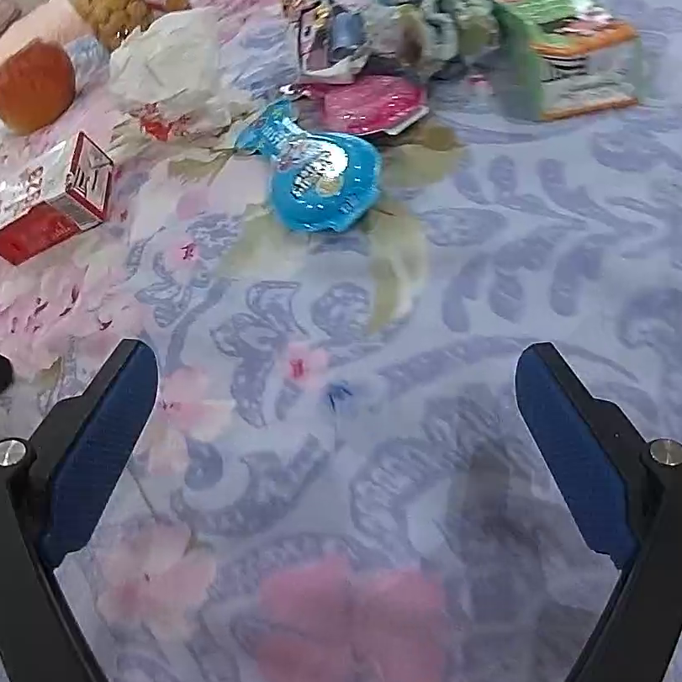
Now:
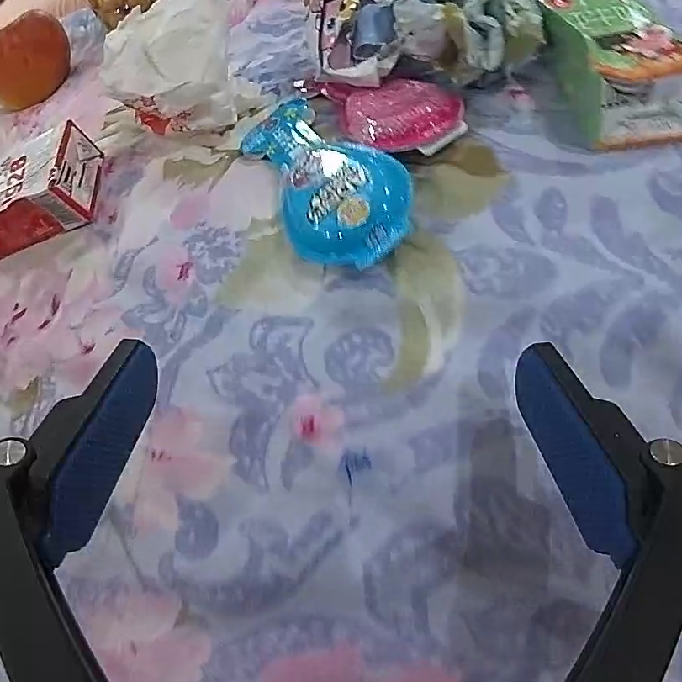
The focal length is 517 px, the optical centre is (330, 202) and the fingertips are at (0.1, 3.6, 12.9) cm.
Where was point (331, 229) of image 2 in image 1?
[312, 202]
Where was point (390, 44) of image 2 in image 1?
[362, 47]
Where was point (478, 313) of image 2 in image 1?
[440, 262]
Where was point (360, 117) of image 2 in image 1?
[336, 110]
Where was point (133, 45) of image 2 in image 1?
[135, 61]
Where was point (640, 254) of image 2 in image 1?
[583, 204]
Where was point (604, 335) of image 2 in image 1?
[552, 273]
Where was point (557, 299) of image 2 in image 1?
[507, 245]
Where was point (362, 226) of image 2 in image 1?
[337, 197]
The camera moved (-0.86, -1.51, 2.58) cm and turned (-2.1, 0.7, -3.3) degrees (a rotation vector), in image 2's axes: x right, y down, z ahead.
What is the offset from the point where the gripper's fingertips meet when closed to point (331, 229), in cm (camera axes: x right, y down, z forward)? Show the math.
Same point in image 1: (312, 202)
Lens distortion: small
Corrected for the turn = (312, 202) rotated by (2.1, -0.7, 3.3) degrees = (306, 182)
Parallax in y = 182 − 229 = -47 px
Pixels from centre = 182 − 202 = -20 px
Depth = (focal length × move down − pixels from centre × move ahead) ÷ parallax = (517 × (-1.51) − (-20) × 2.58) ÷ (-47) = (-780.67 − (-51.6)) ÷ (-47) = -729.07 ÷ (-47) = 15.5 cm
Right of the camera = (x − centre x) × depth ÷ focal length = (331 − 330) × 15.5 ÷ 517 = 0.0 cm
Down from the camera = (y − centre y) × depth ÷ focal length = (229 − 202) × 15.5 ÷ 517 = 0.8 cm
Offset = (right, down, depth) − fingertips = (0.0, 0.8, 15.5) − (0.1, 3.6, 12.9) = (-0.1, -2.8, 2.6) cm
Between the fingers? no
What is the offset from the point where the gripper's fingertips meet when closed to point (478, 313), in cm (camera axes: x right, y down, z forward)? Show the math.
Same point in image 1: (440, 262)
Lens distortion: small
Corrected for the turn = (440, 262) rotated by (2.1, -0.7, 3.3) degrees = (430, 249)
Parallax in y = 249 − 313 = -64 px
Pixels from centre = 249 − 202 = 47 px
Depth = (focal length × move down − pixels from centre × move ahead) ÷ parallax = (517 × (-1.51) − 47 × 2.58) ÷ (-64) = (-780.67 − 121.26) ÷ (-64) = -901.93 ÷ (-64) = 14.1 cm
Right of the camera ≈ 4.2 cm
Down from the camera ≈ 3.2 cm
Offset = (right, down, depth) − fingertips = (4.2, 3.2, 14.1) − (0.1, 3.6, 12.9) = (4.1, -0.4, 1.2) cm
Between the fingers? maybe
